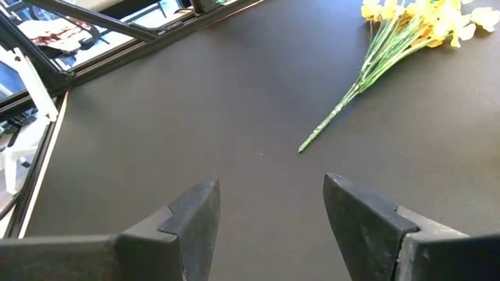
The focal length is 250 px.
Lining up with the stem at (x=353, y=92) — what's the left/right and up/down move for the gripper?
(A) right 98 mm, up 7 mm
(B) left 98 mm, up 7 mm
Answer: (A) right 98 mm, up 7 mm
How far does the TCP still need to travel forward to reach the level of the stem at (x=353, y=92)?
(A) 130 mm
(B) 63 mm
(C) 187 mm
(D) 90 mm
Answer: (C) 187 mm
